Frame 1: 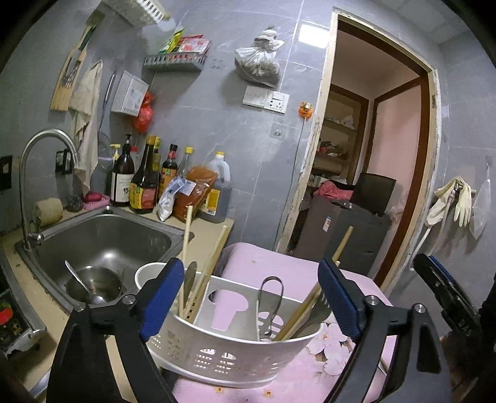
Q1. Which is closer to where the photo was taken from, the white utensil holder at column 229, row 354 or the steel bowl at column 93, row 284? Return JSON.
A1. {"answer": "white utensil holder"}

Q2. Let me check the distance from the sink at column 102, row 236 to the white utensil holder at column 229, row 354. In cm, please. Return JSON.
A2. {"answer_cm": 59.3}

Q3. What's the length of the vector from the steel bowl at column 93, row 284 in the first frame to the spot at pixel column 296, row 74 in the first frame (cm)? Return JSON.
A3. {"answer_cm": 101.7}

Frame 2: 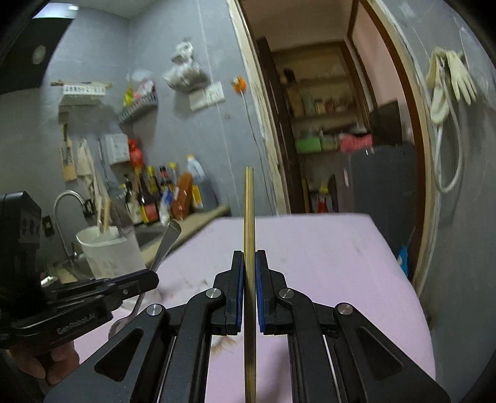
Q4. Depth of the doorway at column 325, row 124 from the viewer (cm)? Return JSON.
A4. {"answer_cm": 170.3}

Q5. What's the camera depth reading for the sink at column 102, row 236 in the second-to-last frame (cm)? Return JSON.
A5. {"answer_cm": 49.2}

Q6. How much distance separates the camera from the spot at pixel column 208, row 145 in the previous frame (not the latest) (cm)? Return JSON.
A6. {"answer_cm": 71.5}

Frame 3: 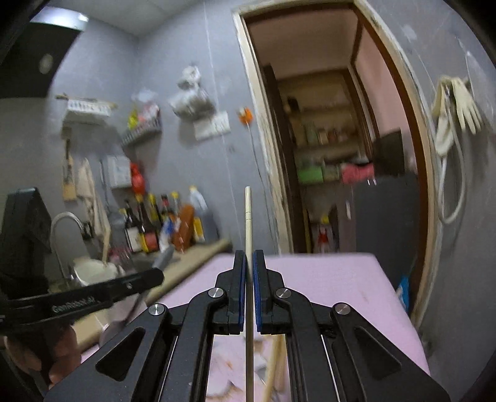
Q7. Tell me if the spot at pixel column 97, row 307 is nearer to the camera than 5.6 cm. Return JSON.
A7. {"answer": false}

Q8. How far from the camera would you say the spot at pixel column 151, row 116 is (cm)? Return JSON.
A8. {"answer_cm": 81.2}

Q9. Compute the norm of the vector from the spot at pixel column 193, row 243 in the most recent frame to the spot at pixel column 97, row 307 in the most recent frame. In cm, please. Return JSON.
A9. {"answer_cm": 71.4}

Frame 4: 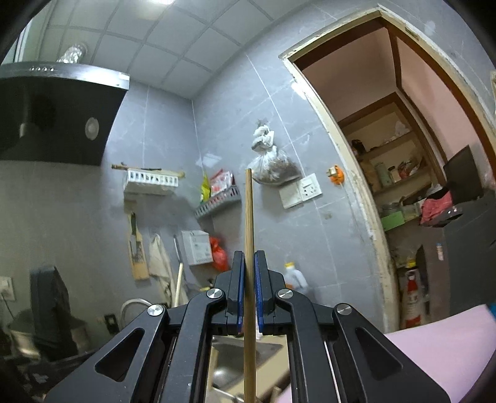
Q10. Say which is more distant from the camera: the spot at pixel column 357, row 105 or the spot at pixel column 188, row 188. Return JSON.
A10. {"answer": "spot at pixel column 357, row 105"}

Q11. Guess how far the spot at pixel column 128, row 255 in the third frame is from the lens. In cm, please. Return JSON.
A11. {"answer_cm": 76.2}

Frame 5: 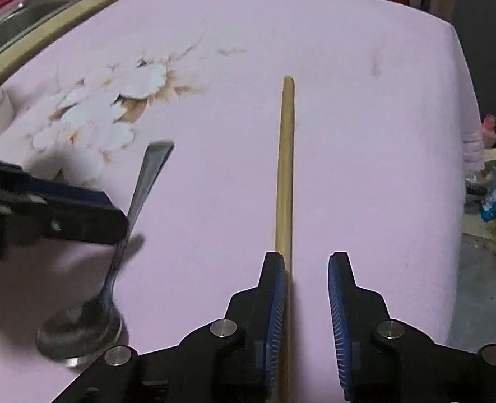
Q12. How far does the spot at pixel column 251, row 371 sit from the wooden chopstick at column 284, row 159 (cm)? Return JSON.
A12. {"answer_cm": 14.5}

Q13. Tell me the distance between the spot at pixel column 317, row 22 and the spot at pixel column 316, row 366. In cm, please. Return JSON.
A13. {"answer_cm": 31.8}

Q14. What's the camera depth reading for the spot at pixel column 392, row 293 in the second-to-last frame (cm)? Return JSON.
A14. {"answer_cm": 47.5}

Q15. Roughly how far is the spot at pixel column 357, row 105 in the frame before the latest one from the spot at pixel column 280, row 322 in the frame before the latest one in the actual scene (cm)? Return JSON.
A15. {"answer_cm": 220.7}

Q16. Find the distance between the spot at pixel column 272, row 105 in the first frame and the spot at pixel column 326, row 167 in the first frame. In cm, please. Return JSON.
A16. {"answer_cm": 150.1}

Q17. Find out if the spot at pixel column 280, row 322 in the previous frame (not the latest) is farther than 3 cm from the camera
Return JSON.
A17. {"answer": true}

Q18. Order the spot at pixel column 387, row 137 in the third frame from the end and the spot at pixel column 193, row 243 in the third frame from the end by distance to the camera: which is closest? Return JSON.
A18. {"answer": "spot at pixel column 193, row 243 in the third frame from the end"}

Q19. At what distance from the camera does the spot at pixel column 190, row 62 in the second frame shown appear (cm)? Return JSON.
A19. {"answer_cm": 63.6}

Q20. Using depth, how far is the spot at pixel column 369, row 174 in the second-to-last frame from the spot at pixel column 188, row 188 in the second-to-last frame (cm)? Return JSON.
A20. {"answer_cm": 166.1}

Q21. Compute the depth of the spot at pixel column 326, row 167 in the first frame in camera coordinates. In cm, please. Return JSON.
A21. {"answer_cm": 194.2}

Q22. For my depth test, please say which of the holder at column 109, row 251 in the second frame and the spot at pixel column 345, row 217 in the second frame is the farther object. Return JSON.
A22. {"answer": "spot at pixel column 345, row 217 in the second frame"}

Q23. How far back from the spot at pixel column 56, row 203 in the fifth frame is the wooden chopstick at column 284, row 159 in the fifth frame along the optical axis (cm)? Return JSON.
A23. {"answer_cm": 6.3}

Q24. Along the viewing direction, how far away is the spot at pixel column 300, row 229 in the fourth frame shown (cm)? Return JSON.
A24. {"answer_cm": 72.4}

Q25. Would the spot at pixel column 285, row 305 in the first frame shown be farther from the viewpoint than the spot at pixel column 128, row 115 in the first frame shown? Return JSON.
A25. {"answer": false}

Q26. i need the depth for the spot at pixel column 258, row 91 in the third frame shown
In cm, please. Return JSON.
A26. {"answer_cm": 69.7}

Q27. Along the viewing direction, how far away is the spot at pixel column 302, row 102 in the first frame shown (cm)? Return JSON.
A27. {"answer_cm": 64.9}

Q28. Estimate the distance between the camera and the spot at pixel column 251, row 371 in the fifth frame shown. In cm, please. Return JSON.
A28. {"answer_cm": 7.2}

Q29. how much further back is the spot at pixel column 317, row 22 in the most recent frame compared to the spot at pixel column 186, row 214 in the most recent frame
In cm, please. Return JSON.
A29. {"answer_cm": 13.2}

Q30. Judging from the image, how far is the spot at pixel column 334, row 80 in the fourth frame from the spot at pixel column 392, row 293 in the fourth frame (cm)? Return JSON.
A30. {"answer_cm": 188.4}

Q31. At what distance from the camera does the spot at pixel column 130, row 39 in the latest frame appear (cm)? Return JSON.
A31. {"answer_cm": 34.0}

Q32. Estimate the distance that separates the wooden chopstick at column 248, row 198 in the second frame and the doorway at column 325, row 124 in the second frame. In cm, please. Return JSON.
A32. {"answer_cm": 195.2}

